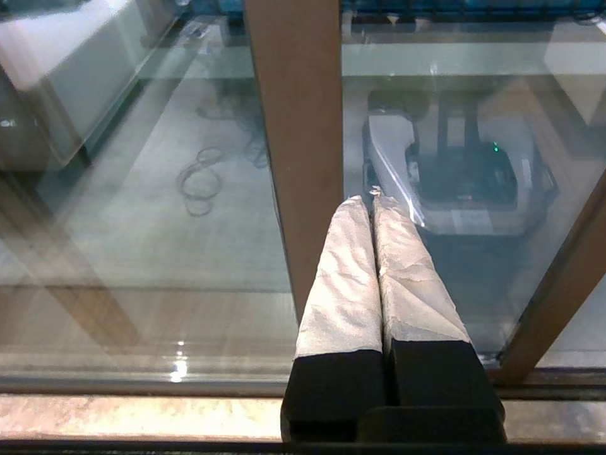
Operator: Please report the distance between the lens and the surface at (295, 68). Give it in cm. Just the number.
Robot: 18.3
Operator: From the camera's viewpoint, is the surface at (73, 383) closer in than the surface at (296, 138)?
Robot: Nope
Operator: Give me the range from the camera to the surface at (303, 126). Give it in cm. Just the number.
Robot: 20.8
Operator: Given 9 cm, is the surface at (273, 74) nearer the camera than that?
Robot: Nope
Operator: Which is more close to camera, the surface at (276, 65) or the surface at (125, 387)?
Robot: surface at (276, 65)
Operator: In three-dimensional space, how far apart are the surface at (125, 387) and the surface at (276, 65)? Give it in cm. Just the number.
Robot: 67.1
